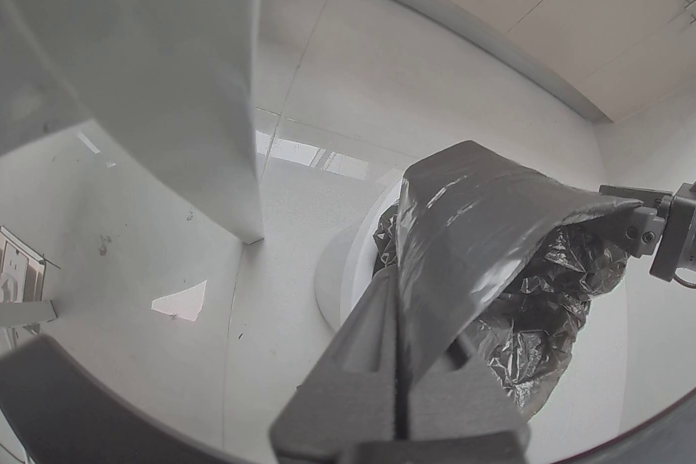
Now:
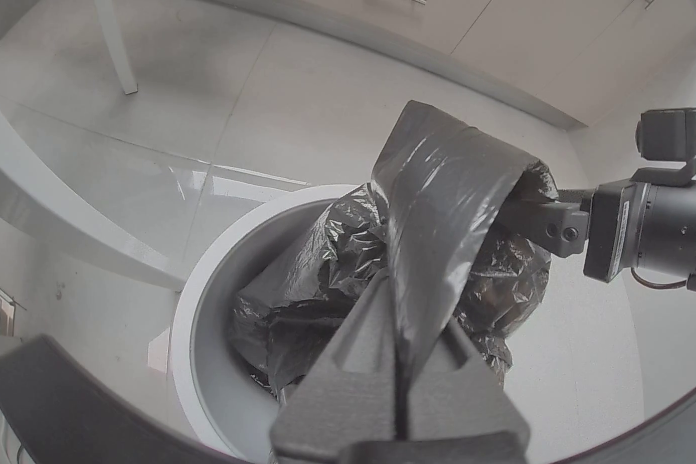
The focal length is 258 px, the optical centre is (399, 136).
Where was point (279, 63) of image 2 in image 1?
[342, 20]
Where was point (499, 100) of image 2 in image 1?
[537, 83]
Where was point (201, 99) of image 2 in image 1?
[266, 47]
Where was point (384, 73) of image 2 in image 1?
[439, 42]
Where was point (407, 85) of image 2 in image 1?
[457, 55]
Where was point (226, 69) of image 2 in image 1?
[291, 19]
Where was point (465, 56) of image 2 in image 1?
[518, 38]
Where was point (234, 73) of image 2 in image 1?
[299, 25]
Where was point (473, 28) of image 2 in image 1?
[533, 12]
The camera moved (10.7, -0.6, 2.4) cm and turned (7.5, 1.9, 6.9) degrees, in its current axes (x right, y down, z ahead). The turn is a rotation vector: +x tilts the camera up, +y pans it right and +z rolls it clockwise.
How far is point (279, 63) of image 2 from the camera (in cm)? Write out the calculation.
Same point in image 1: (342, 20)
Lens distortion: too large to triangulate
Depth by eye ≈ 56.8 cm
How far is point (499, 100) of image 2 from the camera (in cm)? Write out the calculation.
Same point in image 1: (537, 83)
Lens distortion: too large to triangulate
Depth by eye ≈ 94.7 cm
